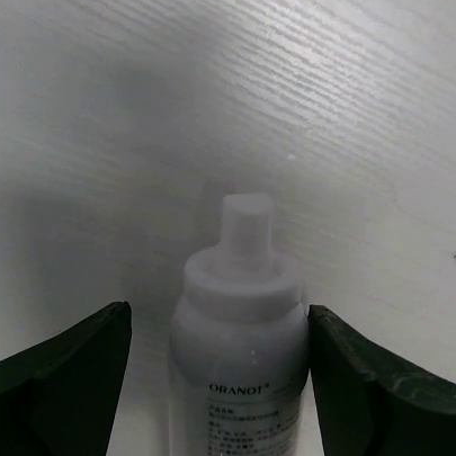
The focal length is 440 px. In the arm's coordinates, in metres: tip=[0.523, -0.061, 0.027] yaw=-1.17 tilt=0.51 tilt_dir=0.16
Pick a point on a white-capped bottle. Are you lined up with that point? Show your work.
White-capped bottle: at (239, 330)
Where the gripper would land: (216, 313)
Error right in the picture ~ 0.003 m
Error up in the picture ~ 0.012 m (measured in the arm's xy plane; from this camera angle, the point appears below the landing spot)
Picture right, in the arm's axes = (cos(yaw), sin(yaw)) = (cos(-1.17), sin(-1.17)) = (0.390, -0.921)
Picture up, in the arm's axes = (-sin(yaw), cos(yaw)) = (0.921, 0.390)
Move = error right * picture right + error up * picture up = 0.003 * (0.390, -0.921) + 0.012 * (0.921, 0.390) = (0.012, 0.002) m
Goal = tip + move = (0.523, -0.061) + (0.012, 0.002) = (0.535, -0.059) m
Distance to move = sqrt(0.012**2 + 0.002**2) = 0.012 m
Lined up (within 0.02 m)? 0.012 < 0.02, so yes
